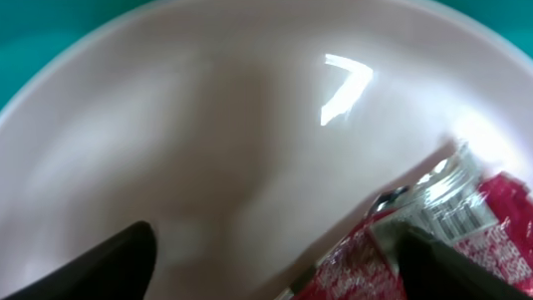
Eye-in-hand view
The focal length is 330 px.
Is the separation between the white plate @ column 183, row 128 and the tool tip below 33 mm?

No

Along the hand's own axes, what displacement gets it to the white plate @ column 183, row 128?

Left by 28 mm, up by 28 mm, forward by 17 mm

